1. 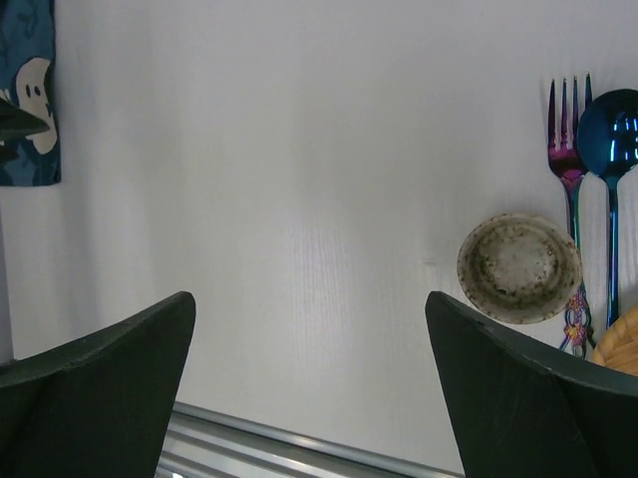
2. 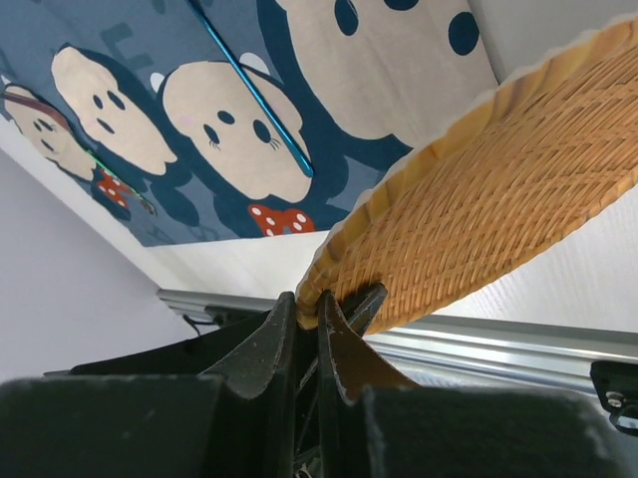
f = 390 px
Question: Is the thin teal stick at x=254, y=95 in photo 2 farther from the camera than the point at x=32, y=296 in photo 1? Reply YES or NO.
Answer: NO

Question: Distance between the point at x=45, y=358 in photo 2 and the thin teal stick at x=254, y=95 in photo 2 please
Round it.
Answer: 73 cm

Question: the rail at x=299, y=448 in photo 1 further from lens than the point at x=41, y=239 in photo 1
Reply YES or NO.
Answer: NO

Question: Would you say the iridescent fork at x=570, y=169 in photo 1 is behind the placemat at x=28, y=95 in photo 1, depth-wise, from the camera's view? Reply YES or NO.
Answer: NO

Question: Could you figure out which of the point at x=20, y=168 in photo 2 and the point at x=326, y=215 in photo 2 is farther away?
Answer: The point at x=20, y=168 in photo 2

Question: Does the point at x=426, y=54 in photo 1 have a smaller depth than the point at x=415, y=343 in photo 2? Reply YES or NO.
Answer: YES

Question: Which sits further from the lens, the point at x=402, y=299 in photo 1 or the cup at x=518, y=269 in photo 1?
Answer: The point at x=402, y=299 in photo 1

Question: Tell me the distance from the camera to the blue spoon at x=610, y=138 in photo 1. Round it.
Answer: 24 cm

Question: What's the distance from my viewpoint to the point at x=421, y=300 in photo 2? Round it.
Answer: 20 cm

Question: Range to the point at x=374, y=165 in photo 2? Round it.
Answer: 26 cm

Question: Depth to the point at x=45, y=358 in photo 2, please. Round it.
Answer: 72 cm

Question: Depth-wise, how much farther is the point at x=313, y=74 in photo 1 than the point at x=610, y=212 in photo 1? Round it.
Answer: 10 cm

